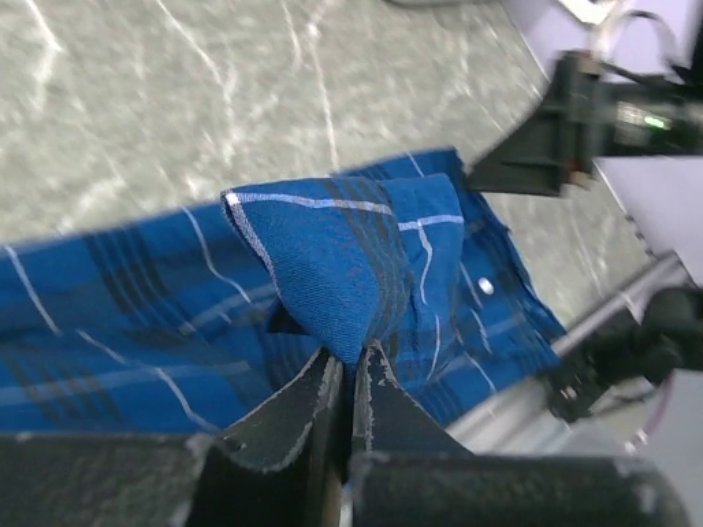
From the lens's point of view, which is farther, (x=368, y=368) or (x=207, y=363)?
(x=207, y=363)

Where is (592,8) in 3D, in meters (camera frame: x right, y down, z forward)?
(0.175, -0.184, 0.383)

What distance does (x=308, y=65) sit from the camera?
23.07 inches

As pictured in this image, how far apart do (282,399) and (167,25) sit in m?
0.517

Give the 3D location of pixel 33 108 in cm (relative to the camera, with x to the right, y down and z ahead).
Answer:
(-25.0, -12.1, 43.4)

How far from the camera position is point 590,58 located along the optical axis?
36.3 centimetres

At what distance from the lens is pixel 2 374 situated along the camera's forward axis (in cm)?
33.3

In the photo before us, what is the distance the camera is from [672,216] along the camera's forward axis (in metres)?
0.783

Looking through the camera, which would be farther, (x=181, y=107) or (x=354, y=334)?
(x=181, y=107)

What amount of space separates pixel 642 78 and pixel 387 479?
0.438 metres

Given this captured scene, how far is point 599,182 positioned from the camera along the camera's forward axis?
775 millimetres

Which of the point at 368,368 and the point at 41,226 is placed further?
the point at 41,226

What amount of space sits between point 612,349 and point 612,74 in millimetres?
315

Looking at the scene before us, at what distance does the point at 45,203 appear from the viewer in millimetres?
413

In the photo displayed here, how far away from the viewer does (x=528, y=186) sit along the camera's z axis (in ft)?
1.318

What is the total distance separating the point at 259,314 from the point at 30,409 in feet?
0.538

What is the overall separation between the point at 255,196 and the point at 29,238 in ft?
1.098

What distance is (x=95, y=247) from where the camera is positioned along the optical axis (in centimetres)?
39.8

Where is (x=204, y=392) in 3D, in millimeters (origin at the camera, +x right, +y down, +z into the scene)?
(-104, 91, 381)

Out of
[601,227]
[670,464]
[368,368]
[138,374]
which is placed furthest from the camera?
[601,227]

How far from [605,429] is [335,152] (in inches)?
17.17

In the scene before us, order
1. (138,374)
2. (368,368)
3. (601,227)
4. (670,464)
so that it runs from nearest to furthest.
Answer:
(368,368), (138,374), (670,464), (601,227)

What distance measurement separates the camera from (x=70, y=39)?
0.470m
